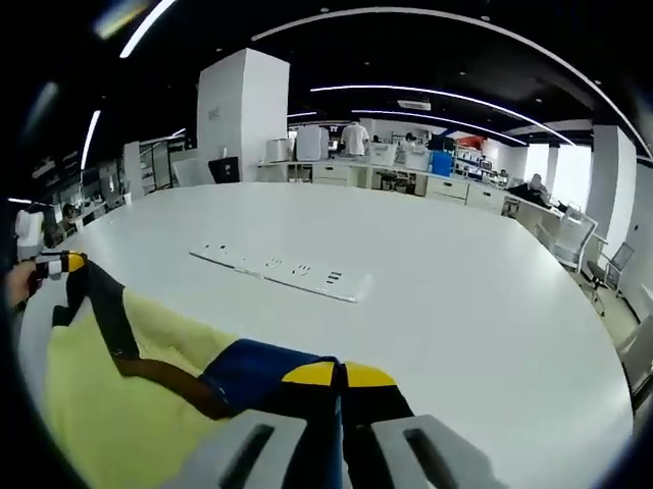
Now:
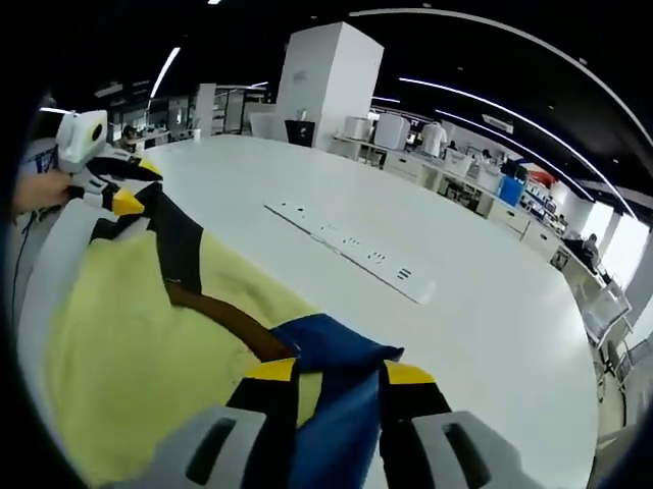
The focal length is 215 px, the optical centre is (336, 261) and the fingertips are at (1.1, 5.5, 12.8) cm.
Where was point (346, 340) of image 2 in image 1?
[265, 366]
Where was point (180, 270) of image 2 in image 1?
[119, 341]
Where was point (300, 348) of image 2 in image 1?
[224, 391]
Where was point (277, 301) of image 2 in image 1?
[197, 344]
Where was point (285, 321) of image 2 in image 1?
[208, 363]
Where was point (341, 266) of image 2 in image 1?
[267, 289]
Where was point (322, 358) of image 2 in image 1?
[247, 393]
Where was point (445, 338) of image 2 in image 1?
[394, 328]
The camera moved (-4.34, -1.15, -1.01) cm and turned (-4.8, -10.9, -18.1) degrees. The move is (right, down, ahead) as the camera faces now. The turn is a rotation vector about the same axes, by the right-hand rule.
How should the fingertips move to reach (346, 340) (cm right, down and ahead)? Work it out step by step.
Same point in image 1: (265, 366)
Lens distortion: too large to triangulate
Depth by eye ≈ 15.5 cm
Right of the camera ≈ 0.8 cm
Down from the camera ≈ 6.0 cm
Offset = (right, down, depth) − fingertips = (0.8, 6.0, 15.5) − (1.1, 5.5, 12.8) = (-0.3, 0.5, 2.7) cm
Between the fingers? no
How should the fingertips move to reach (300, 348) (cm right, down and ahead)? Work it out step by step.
Same point in image 1: (224, 391)
Lens distortion: too large to triangulate
Depth by eye ≈ 14.9 cm
Right of the camera ≈ -2.7 cm
Down from the camera ≈ 6.5 cm
Offset = (right, down, depth) − fingertips = (-2.7, 6.5, 14.9) − (1.1, 5.5, 12.8) = (-3.8, 1.0, 2.1) cm
Between the fingers? no
